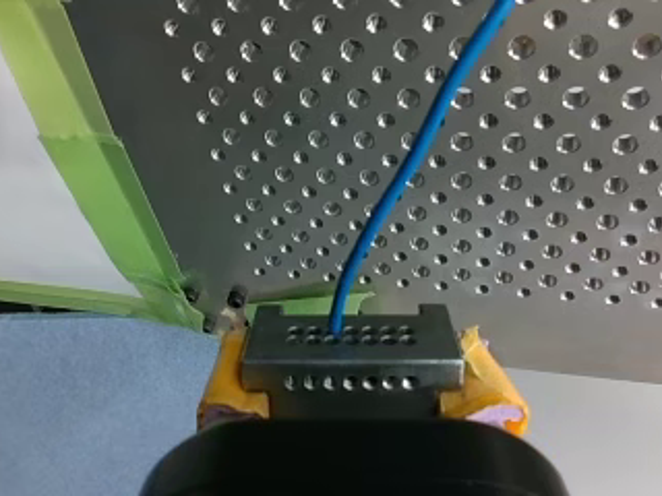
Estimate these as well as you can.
Estimate the distance between the camera and the point at 131,284. Answer: 0.389 meters
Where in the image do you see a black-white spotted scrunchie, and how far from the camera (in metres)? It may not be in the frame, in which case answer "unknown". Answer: unknown
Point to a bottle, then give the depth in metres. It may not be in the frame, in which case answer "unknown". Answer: unknown
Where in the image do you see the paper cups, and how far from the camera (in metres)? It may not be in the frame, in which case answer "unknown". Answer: unknown
Which is nearer in depth, the perforated table located at 625,207 or the point at 143,342? It may not be in the frame, in which case answer "unknown". Answer: the perforated table located at 625,207
